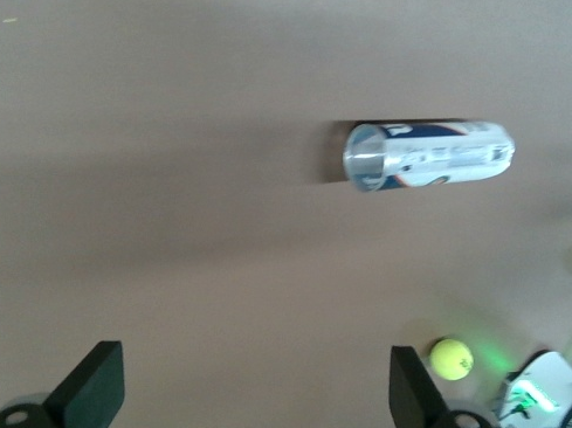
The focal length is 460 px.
<question>Does the ball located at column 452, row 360 lie within pixel columns 0 to width / 2?</question>
<answer>no</answer>
<question>Turning the camera which way, left or right, would fail to move the ball toward the centre of the frame?</question>
<answer>left</answer>
